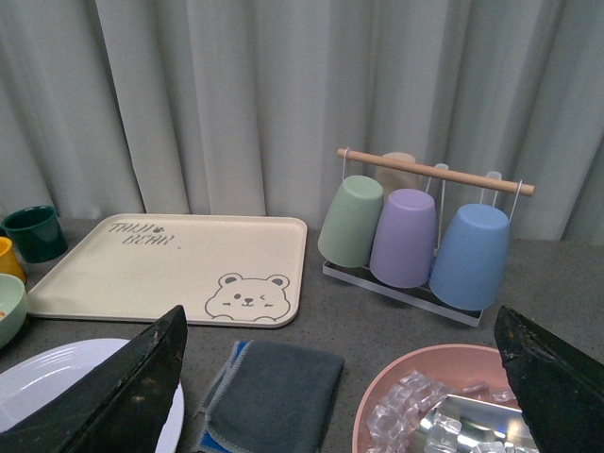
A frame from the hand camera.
Looking at point (250, 106) and point (503, 241), what sits nearer the lens is point (503, 241).
The photo places point (131, 334) at a depth of 48 cm.
From the viewpoint of this photo, point (471, 211) is 41 cm away.
Seen from the camera, point (324, 234) lies at a depth of 51 cm.
Of point (86, 136) and point (468, 265), nearest the camera position is point (468, 265).
